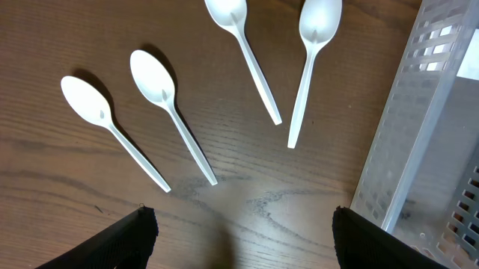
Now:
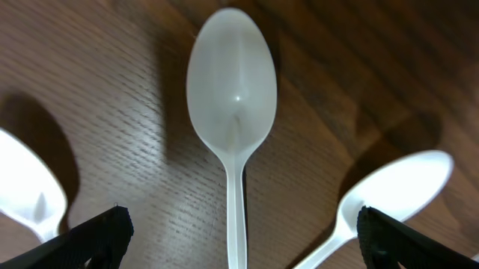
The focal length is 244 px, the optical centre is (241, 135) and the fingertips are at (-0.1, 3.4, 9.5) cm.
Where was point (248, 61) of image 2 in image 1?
out of view
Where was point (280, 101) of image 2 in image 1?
out of view
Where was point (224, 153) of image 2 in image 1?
[230, 26]
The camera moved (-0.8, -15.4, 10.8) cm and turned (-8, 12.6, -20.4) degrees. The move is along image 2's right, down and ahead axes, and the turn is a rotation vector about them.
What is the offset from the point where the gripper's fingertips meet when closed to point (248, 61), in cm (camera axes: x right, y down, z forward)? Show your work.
Match in image 1: out of view, so can't triangulate
Depth by eye ≈ 9.8 cm
Right of the camera = (x - centre x) · depth / focal length = (248 - 241) · 9.8 / 244 = 0.3 cm
Down from the camera = (y - centre y) · depth / focal length = (61 - 135) · 9.8 / 244 = -3.0 cm
Offset = (right, down, depth) - fingertips = (0.3, -3.0, 9.8) - (-0.1, 3.4, 9.5) = (0.4, -6.4, 0.3) cm
Between the fingers? no
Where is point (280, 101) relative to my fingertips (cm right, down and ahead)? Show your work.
Match in image 1: out of view, so can't triangulate
Depth by eye ≈ 11.3 cm
Right of the camera = (x - centre x) · depth / focal length = (280 - 241) · 11.3 / 244 = 1.8 cm
Down from the camera = (y - centre y) · depth / focal length = (101 - 135) · 11.3 / 244 = -1.6 cm
Offset = (right, down, depth) - fingertips = (1.8, -1.6, 11.3) - (-0.1, 3.4, 9.5) = (1.9, -5.0, 1.8) cm
Between the fingers? no
